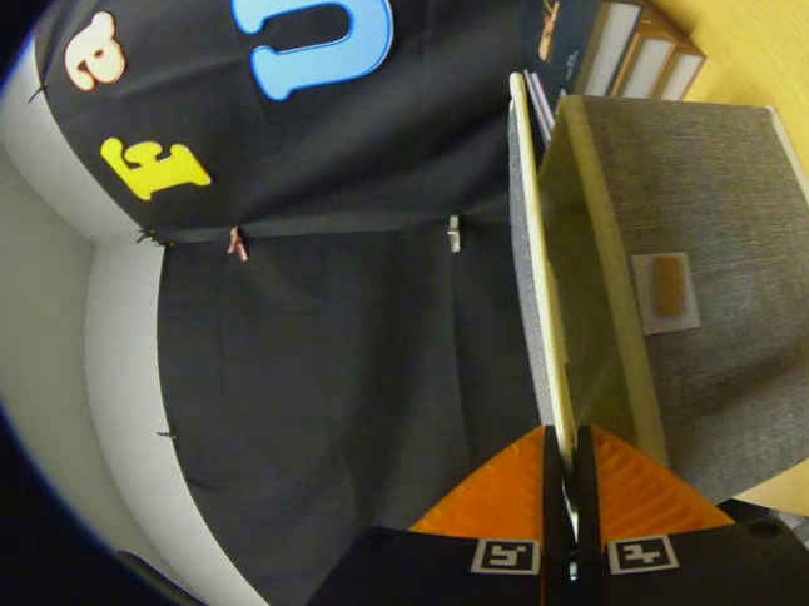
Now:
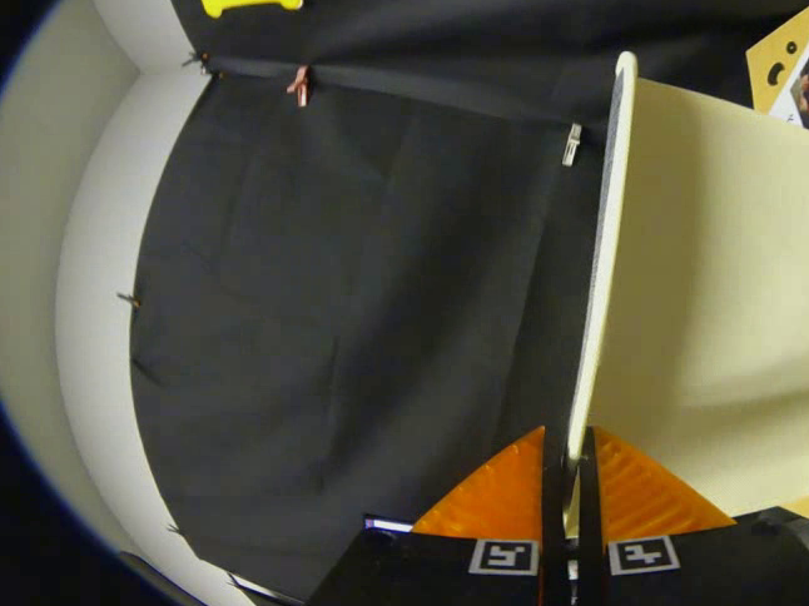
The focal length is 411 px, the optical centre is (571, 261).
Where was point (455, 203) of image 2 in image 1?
[381, 304]
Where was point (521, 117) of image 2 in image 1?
[407, 223]
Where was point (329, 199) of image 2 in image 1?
[290, 325]
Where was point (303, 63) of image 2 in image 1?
[232, 225]
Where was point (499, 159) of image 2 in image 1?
[403, 260]
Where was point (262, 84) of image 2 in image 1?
[207, 248]
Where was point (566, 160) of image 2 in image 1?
[454, 248]
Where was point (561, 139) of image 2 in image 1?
[445, 232]
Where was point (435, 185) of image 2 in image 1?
[362, 295]
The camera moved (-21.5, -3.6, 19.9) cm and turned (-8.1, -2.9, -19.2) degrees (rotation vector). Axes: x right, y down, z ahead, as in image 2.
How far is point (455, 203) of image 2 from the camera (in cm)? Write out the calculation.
In image 1: (381, 304)
Lens distortion: too large to triangulate
Depth ≈ 92.4 cm
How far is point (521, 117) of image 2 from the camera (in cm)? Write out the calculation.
In image 1: (407, 223)
Lens distortion: too large to triangulate
Depth ≈ 98.5 cm
